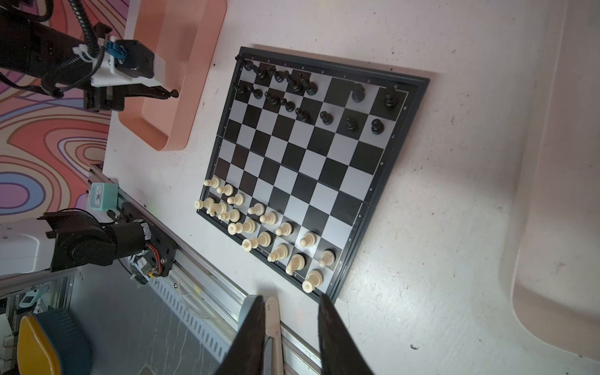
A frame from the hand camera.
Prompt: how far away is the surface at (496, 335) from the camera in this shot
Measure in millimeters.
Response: ~191mm.

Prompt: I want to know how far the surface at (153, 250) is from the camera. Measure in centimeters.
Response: ~41.8cm.

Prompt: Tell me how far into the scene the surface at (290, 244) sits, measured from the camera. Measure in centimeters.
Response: ~26.8cm.

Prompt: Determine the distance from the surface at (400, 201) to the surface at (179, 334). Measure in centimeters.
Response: ~44.4cm.

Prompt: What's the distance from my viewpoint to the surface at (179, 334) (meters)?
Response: ~0.398m.

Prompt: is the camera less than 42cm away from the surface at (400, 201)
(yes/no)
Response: Yes.

